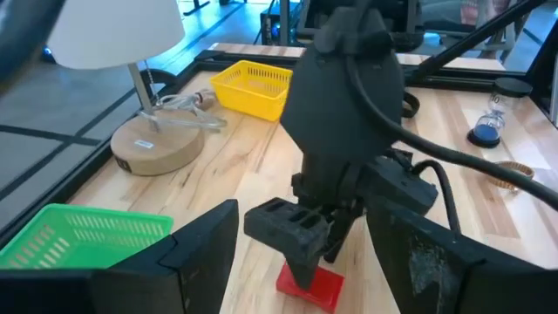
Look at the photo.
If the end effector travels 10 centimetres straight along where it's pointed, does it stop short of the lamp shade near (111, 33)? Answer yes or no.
Yes.
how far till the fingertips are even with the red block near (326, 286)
4.8 inches.
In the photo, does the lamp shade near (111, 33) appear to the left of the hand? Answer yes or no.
Yes.
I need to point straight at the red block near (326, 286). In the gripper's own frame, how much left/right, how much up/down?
1.4 inches to the right, 6.2 inches down.
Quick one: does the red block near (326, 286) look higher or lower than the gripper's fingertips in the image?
Lower.
